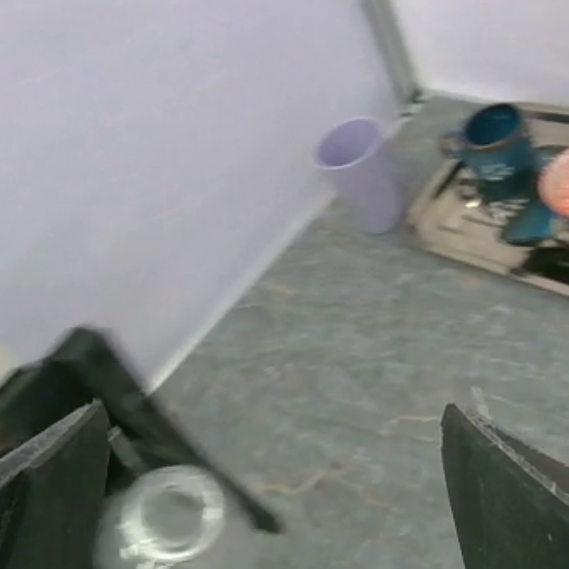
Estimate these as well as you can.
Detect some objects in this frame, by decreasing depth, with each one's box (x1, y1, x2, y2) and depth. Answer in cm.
1. purple cup: [314, 117, 406, 235]; 79.7 cm
2. blue mug: [440, 102, 535, 183]; 74.9 cm

